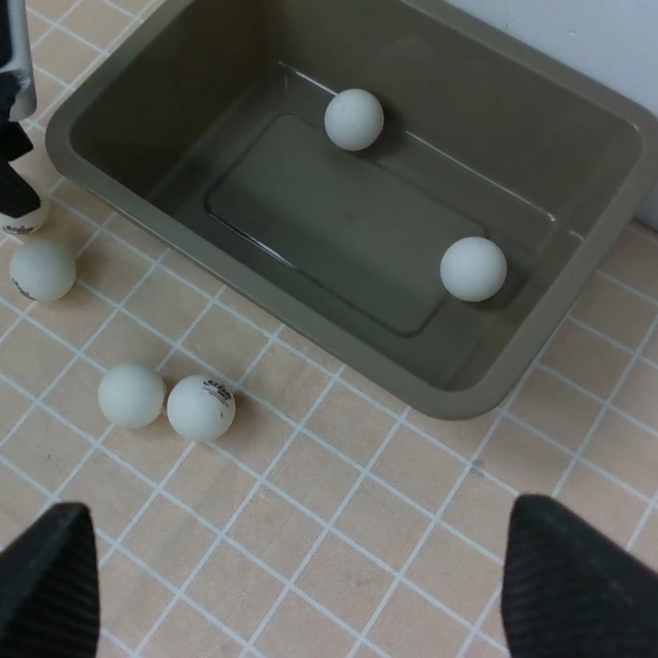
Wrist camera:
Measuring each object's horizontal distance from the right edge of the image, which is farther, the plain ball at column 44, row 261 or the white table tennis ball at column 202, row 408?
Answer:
the plain ball
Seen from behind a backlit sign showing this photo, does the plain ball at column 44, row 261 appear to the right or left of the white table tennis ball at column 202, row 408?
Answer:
right
